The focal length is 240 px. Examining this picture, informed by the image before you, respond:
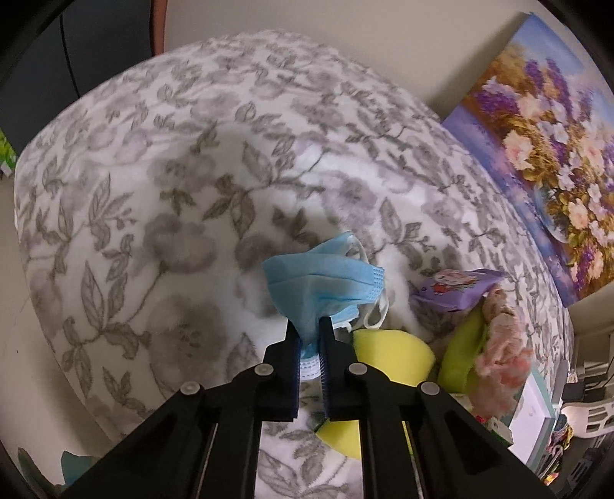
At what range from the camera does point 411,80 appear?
360 mm

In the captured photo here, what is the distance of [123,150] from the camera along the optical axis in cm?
17.9

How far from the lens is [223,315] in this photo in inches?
6.32

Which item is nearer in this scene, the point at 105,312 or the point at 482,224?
the point at 105,312

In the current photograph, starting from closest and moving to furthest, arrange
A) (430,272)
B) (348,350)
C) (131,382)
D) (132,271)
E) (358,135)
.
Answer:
1. (348,350)
2. (131,382)
3. (132,271)
4. (430,272)
5. (358,135)

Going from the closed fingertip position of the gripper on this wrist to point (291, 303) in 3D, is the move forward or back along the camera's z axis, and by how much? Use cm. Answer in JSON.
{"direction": "back", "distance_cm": 3.0}

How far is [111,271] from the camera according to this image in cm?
14.5

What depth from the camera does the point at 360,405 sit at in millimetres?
62

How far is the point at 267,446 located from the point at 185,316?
0.379 ft

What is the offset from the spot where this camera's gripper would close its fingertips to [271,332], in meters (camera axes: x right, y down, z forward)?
(-0.025, 0.015, 0.035)

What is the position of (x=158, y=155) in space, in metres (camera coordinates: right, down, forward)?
(-0.150, -0.110, 0.187)

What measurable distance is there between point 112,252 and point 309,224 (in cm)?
17.5

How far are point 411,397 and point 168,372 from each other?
15.7cm

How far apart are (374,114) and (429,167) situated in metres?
0.114

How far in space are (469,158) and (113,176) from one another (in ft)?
1.809

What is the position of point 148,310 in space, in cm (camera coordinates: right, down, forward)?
(-11.8, 3.5, 14.6)

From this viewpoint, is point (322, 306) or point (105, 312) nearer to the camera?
point (322, 306)

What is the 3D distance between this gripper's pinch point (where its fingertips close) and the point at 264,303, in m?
0.051

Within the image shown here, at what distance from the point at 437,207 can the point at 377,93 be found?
0.248 metres

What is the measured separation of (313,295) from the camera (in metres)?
0.104

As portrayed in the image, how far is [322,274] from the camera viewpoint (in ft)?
0.346

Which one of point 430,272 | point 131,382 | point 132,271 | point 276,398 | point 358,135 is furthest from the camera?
point 358,135

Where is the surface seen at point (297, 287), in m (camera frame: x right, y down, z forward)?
(-0.004, 0.010, 0.101)

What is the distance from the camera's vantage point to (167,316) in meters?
0.149

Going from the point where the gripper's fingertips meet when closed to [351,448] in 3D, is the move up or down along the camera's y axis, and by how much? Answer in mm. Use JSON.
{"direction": "down", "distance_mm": 87}

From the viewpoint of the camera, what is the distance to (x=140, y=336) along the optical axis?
5.44 inches

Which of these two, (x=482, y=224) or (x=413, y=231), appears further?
(x=482, y=224)
